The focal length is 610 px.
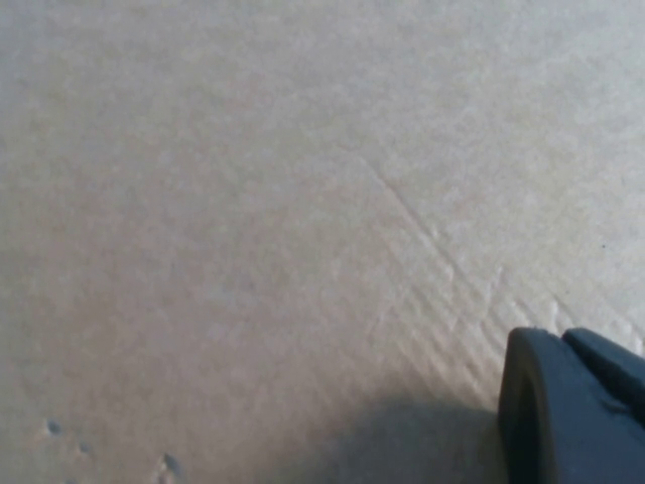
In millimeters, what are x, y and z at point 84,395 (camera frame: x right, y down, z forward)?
(-41, 25, 106)

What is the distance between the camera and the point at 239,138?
0.463 feet

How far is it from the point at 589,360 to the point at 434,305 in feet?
0.104

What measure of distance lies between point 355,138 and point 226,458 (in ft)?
0.257

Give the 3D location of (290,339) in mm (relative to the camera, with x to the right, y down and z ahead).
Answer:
(-6, 17, 117)

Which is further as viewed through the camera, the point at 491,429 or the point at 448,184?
the point at 448,184

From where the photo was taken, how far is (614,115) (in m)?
0.163

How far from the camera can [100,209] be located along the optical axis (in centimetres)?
12.6

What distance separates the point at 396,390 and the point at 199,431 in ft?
0.119

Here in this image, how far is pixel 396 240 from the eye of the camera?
13.2 cm

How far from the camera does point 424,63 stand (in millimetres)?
163

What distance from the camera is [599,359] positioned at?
103 millimetres

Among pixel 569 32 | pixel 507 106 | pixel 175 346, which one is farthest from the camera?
pixel 569 32

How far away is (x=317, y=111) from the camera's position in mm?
149

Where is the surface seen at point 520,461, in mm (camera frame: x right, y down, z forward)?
(33, 36, 105)

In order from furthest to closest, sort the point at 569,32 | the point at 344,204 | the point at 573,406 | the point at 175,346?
the point at 569,32, the point at 344,204, the point at 175,346, the point at 573,406

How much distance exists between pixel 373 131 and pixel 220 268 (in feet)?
0.172

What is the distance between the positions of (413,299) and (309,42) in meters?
0.078

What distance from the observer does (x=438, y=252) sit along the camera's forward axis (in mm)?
132

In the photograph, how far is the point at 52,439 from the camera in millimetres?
102

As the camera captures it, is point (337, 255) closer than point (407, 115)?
Yes

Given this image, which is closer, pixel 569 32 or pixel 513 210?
pixel 513 210

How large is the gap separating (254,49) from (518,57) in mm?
72
